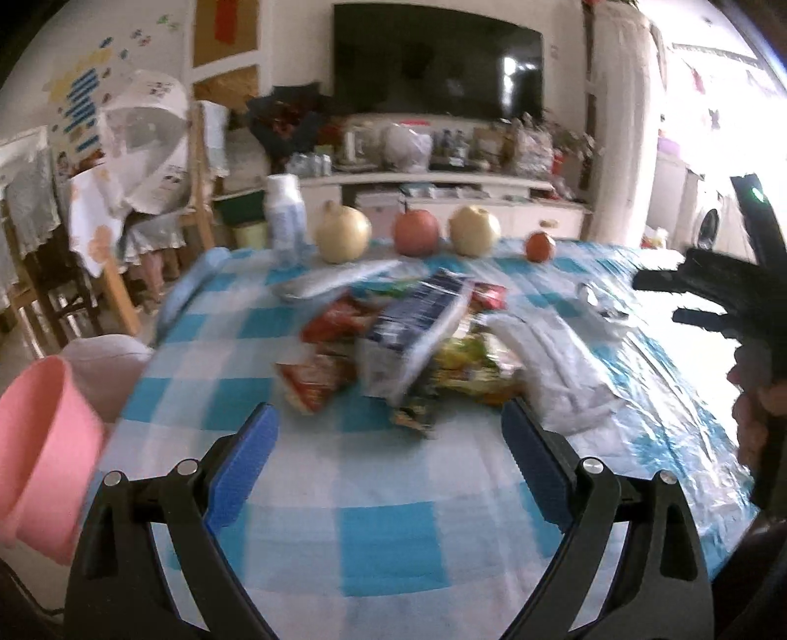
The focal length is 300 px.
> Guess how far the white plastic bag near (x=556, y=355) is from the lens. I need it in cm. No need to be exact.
23 cm.
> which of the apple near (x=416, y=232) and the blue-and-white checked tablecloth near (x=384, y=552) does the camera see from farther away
The apple.
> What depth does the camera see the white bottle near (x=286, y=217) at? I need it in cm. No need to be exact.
37 cm.
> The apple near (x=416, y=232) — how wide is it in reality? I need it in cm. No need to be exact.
7 cm.
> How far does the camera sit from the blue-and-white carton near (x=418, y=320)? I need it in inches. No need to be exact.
8 in.
